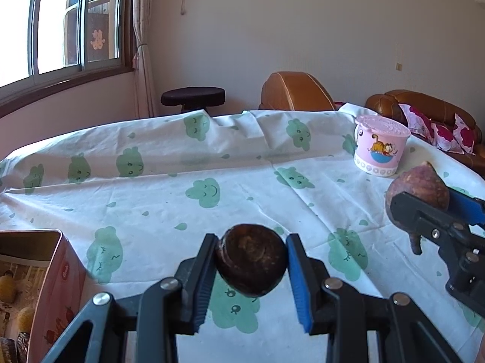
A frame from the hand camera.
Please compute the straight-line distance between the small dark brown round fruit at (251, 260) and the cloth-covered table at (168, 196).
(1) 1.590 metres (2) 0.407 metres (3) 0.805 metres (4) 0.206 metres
4
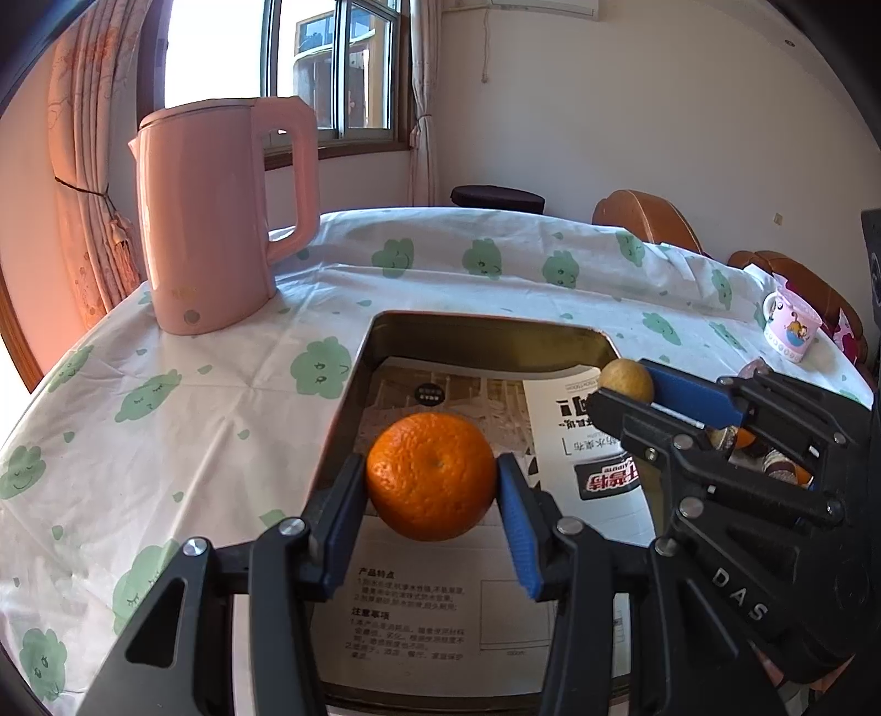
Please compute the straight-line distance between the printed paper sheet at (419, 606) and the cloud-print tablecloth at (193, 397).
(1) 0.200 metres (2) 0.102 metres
1
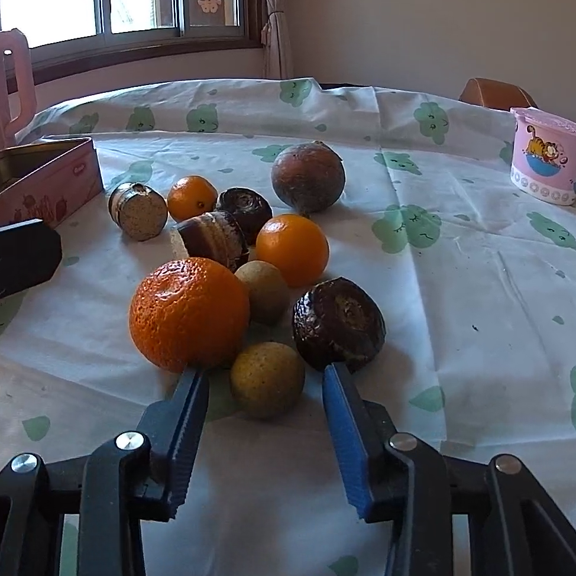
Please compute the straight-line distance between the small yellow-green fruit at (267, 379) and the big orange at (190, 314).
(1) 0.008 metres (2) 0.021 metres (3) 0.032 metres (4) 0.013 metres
3
